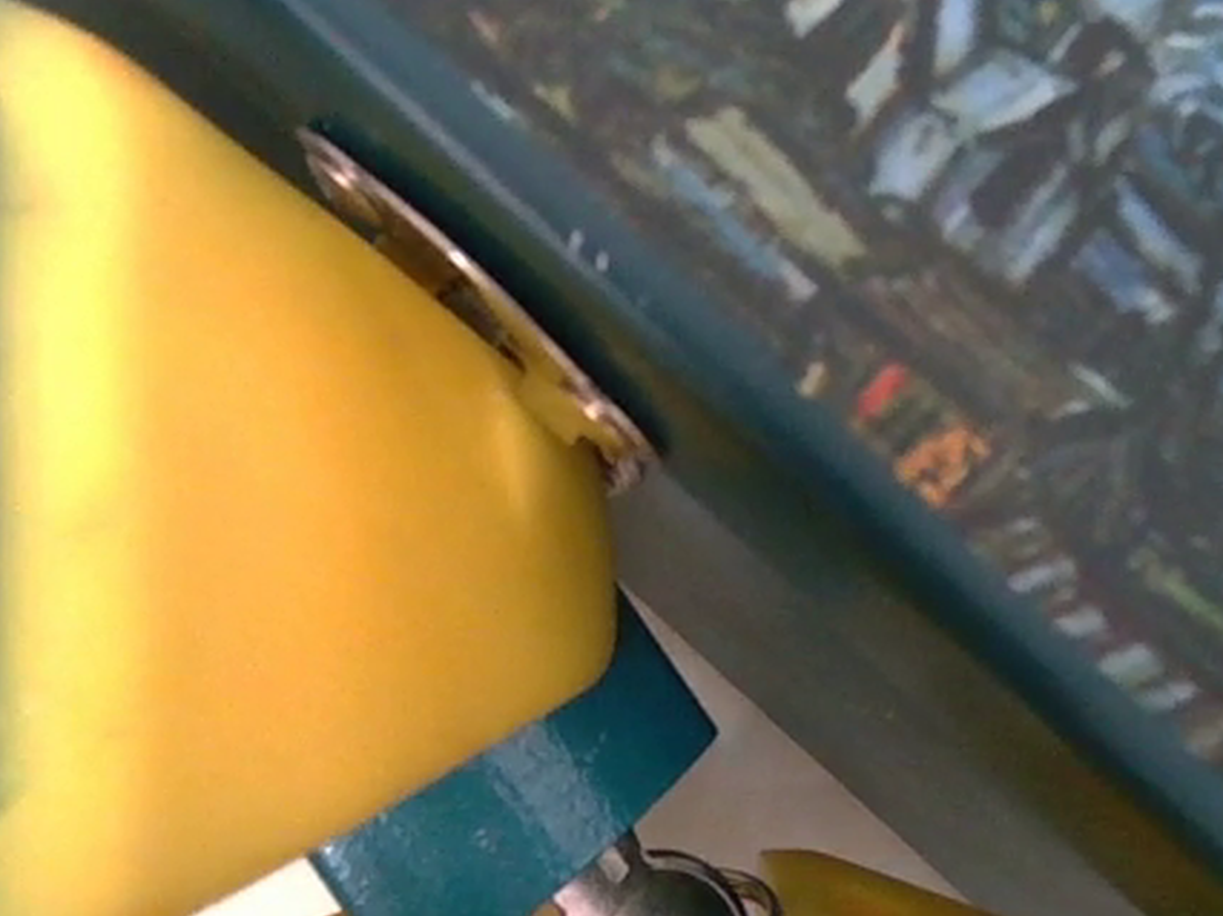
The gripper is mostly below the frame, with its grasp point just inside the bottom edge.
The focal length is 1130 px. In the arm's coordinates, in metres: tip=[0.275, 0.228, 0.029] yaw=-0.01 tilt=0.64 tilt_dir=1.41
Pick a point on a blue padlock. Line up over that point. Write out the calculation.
Blue padlock: at (443, 871)
Where the gripper would land: (659, 907)
Offset right in the picture ≈ -0.016 m
Offset up in the picture ≈ 0.008 m
Picture right, in the arm's axes = (cos(yaw), sin(yaw)) = (cos(-0.01), sin(-0.01)) = (1.000, -0.010)
Picture up, in the arm's axes = (-sin(yaw), cos(yaw)) = (0.010, 1.000)
Move = offset right * picture right + offset up * picture up = -0.016 * (1.000, -0.010) + 0.008 * (0.010, 1.000) = (-0.016, 0.008) m
Goal = tip + move = (0.275, 0.228) + (-0.016, 0.008) = (0.259, 0.236) m
Length of the move = sqrt((-0.016)^2 + 0.008^2) = 0.018 m
Lined up before moving (within 0.02 m)? 0.018 < 0.02, so yes
